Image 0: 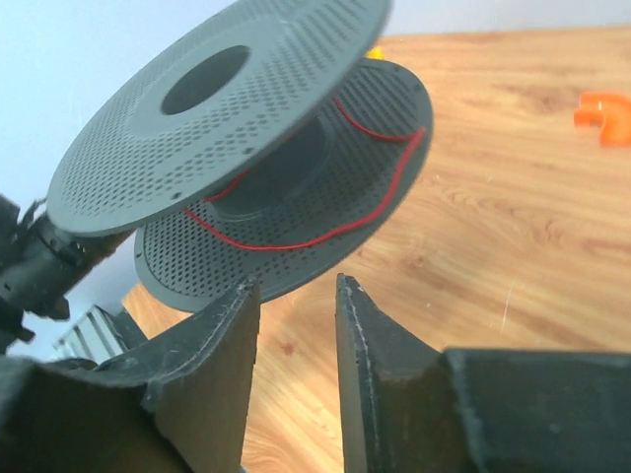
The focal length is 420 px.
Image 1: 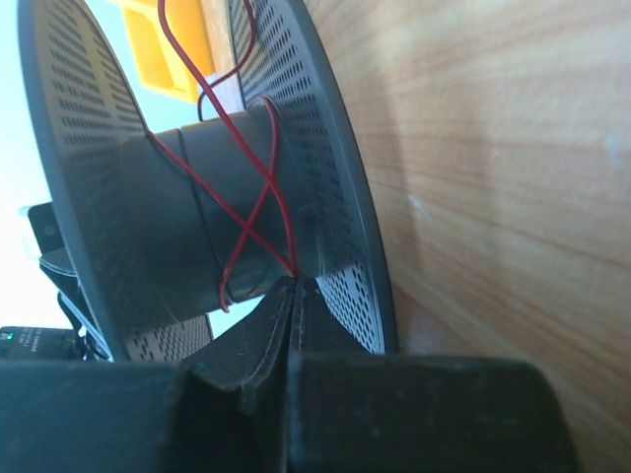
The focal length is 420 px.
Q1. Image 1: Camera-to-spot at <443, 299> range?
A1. The spot at <443, 299> sits about 3.1 inches away.

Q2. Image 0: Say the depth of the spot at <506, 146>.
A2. 20.3 inches, roughly.

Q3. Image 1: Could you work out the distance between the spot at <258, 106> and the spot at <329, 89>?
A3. They're about 3.4 inches apart.

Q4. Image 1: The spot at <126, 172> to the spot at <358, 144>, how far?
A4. 3.6 inches

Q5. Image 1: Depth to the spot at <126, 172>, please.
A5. Close to 5.8 inches.

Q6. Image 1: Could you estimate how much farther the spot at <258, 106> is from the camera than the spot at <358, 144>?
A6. 3.3 inches farther.

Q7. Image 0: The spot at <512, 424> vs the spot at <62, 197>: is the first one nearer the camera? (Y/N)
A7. Y

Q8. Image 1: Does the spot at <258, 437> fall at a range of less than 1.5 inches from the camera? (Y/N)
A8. N

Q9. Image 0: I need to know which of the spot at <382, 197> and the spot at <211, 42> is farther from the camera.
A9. The spot at <211, 42> is farther.

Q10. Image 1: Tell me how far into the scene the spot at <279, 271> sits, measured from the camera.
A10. It's 6.7 inches away.

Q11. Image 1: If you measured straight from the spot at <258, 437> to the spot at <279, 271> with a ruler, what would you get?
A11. Somewhere around 4.3 inches.

